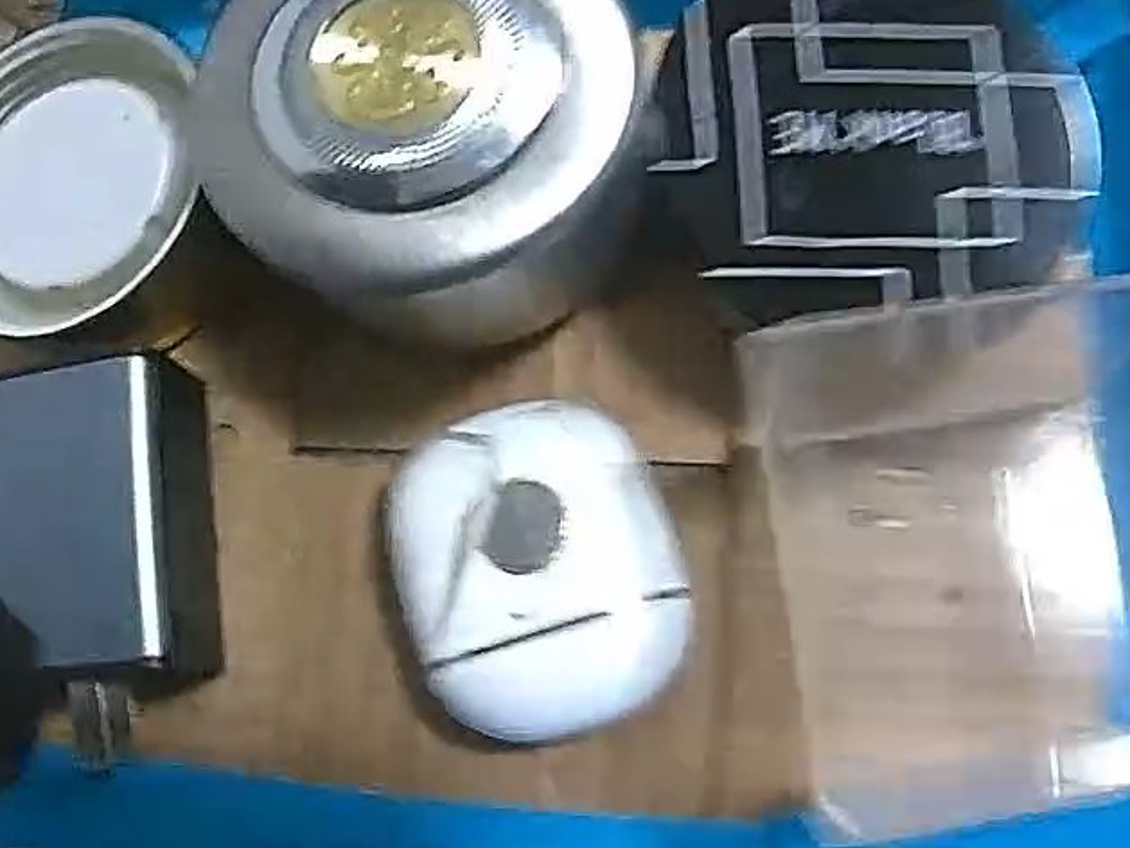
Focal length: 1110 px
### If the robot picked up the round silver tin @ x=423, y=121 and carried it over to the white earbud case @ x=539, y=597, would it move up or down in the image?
down

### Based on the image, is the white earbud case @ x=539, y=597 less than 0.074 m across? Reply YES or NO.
YES

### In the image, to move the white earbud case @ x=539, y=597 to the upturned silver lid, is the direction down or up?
up

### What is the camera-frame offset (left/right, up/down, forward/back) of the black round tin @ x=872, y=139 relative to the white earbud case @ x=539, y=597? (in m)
right by 0.049 / up by 0.068 / back by 0.017

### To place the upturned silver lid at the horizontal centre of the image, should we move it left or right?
right

